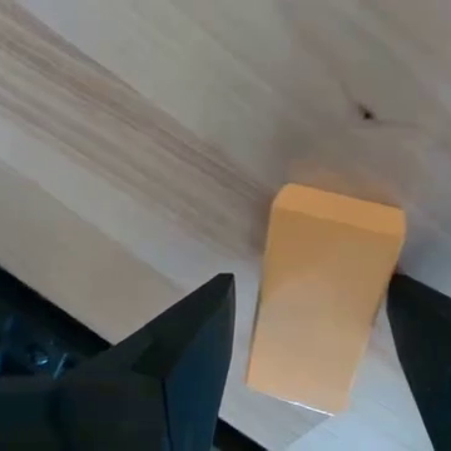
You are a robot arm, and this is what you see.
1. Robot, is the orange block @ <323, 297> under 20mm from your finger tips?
Yes.
